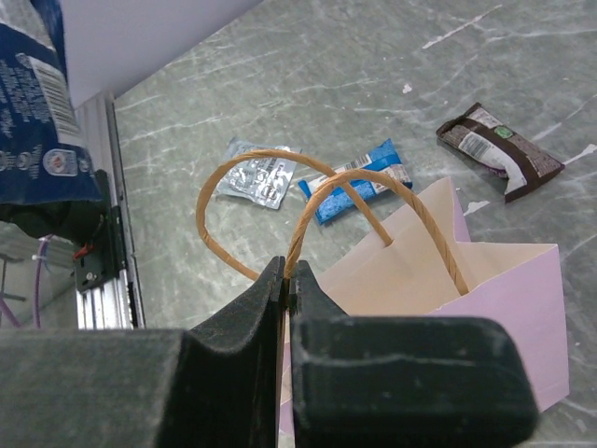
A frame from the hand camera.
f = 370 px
The depth of the surface at x=400, y=100 is 45.7 centimeters.
The vector from the surface at x=553, y=111 to the surface at x=449, y=67 has a length of 13.0 centimeters.
Comparing the surface at x=553, y=111 with the surface at x=449, y=67, the object at greater depth is the surface at x=449, y=67.
The segment joining the surface at x=400, y=100 and the surface at x=384, y=73 has a length of 5.1 centimeters.
The scene depth at the surface at x=478, y=97 is 42.1 centimeters.
From the viewpoint of this photo, the surface at x=384, y=73 is 48.0 centimeters away.
Looking through the camera, the surface at x=565, y=257 is about 33.3 centimeters away.
